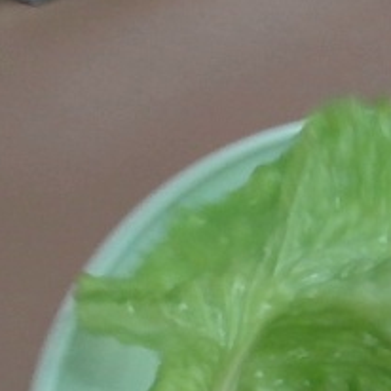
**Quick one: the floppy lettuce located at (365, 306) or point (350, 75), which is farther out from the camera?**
point (350, 75)

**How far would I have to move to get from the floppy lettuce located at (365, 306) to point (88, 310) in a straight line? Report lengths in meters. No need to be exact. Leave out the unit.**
0.07

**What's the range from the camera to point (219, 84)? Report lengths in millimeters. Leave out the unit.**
266

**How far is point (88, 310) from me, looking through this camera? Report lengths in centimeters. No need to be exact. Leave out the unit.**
19

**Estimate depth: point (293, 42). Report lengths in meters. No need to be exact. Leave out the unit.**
0.27

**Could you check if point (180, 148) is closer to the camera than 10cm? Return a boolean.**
False

